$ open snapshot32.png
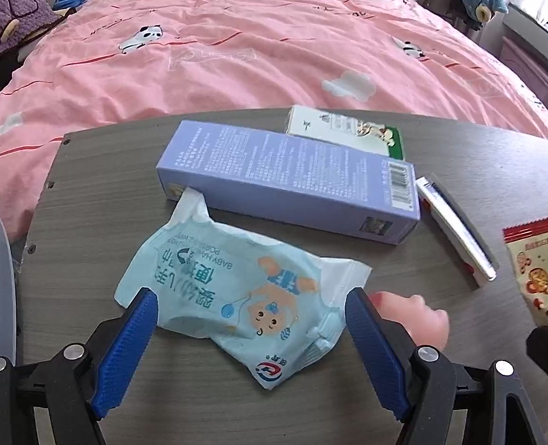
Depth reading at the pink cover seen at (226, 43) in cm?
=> about 43.3 centimetres
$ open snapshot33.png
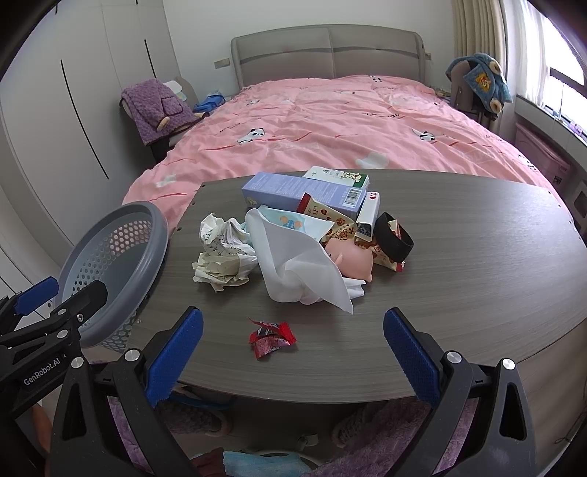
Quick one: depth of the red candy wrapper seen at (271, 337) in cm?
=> about 16.6 centimetres
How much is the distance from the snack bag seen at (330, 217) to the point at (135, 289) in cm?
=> about 22.8 centimetres
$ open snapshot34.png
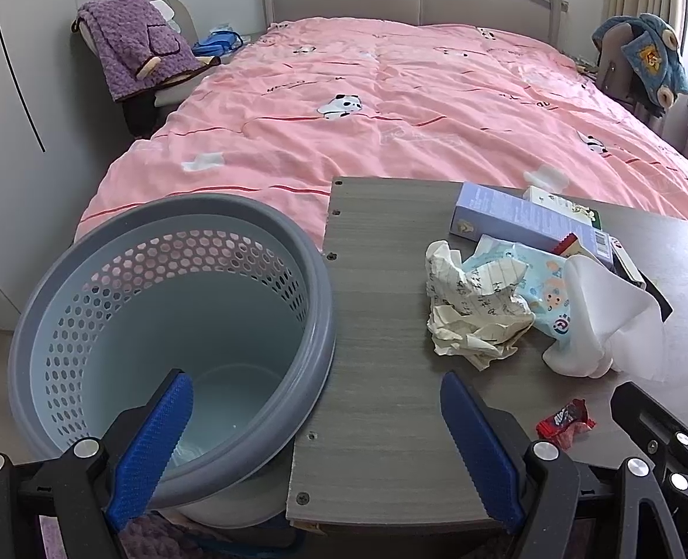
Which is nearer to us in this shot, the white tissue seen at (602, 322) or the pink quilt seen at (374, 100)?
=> the white tissue
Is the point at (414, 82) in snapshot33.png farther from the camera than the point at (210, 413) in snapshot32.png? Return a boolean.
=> true
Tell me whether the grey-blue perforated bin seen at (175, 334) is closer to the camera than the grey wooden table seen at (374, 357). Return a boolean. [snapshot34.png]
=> false
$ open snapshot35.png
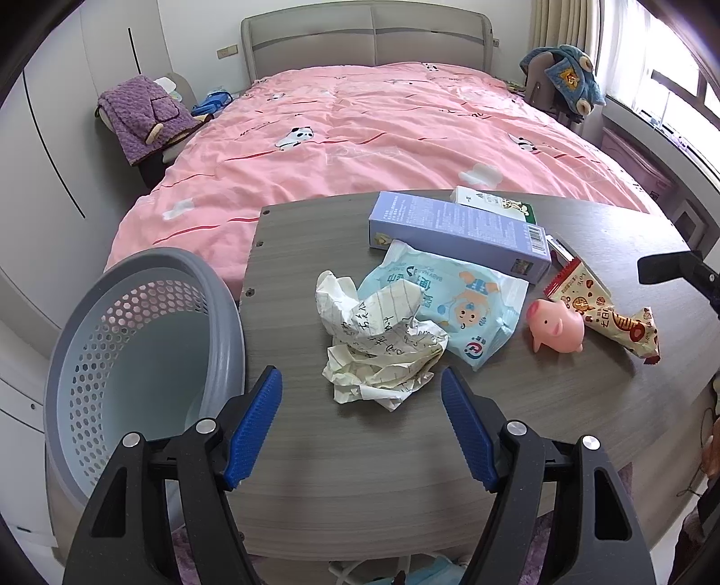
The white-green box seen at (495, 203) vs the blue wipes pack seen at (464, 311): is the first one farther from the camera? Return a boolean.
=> true
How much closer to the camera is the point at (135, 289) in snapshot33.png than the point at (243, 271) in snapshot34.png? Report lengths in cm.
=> 14.3 centimetres
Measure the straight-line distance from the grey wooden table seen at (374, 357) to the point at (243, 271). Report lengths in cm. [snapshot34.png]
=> about 17.7 centimetres
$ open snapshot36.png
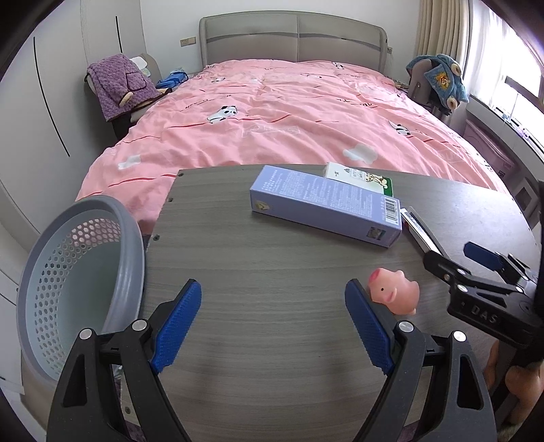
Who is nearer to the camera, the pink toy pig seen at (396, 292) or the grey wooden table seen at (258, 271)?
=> the pink toy pig
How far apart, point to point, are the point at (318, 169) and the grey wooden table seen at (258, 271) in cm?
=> about 15.9 centimetres
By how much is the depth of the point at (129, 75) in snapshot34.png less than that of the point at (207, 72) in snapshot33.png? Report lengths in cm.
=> 71.1 centimetres
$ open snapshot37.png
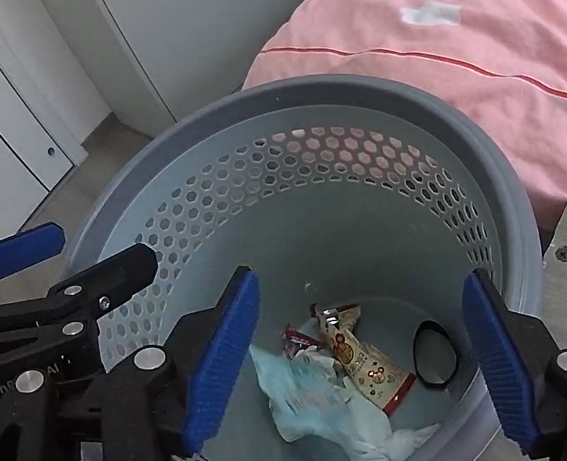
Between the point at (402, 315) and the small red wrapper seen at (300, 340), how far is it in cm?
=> about 10.5 centimetres
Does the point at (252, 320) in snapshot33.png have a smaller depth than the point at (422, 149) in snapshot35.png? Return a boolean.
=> true
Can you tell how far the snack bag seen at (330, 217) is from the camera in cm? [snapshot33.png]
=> about 22.7 centimetres
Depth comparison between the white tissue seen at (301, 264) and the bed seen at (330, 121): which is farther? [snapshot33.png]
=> the bed
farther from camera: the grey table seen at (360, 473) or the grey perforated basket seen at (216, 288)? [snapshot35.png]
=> the grey perforated basket
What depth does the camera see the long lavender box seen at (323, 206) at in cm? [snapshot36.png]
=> about 18.2 centimetres
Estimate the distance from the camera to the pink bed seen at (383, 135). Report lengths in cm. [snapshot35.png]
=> about 49.2 centimetres
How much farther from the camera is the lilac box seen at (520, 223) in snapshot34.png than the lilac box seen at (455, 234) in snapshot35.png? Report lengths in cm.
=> 7.5 centimetres
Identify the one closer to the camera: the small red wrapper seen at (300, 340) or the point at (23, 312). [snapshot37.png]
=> the point at (23, 312)
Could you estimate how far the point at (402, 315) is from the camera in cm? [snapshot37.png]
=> about 41.0 centimetres
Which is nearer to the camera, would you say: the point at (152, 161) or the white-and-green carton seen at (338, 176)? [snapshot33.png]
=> the white-and-green carton seen at (338, 176)
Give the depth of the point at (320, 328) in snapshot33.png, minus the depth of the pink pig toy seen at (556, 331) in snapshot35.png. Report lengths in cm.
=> 3.4 centimetres
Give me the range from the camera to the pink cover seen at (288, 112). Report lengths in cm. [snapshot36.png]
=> about 52.5 centimetres
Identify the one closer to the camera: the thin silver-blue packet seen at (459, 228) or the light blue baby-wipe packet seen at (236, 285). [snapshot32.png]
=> the light blue baby-wipe packet
